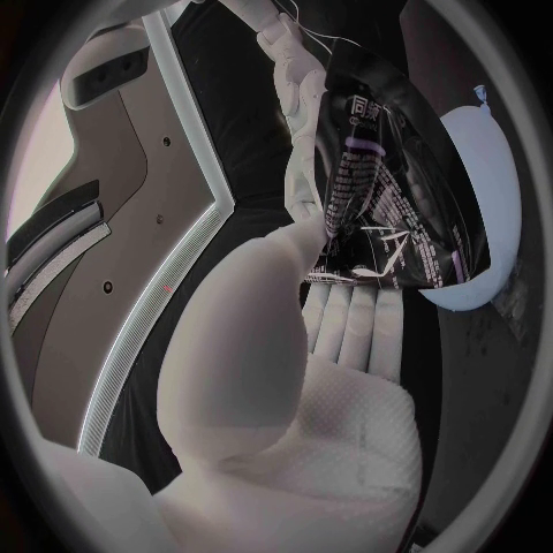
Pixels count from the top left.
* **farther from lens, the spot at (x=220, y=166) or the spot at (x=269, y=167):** The spot at (x=220, y=166)
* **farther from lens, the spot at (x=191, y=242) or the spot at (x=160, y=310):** The spot at (x=191, y=242)
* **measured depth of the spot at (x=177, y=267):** 1.24 metres
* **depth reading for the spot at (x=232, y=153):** 1.31 metres
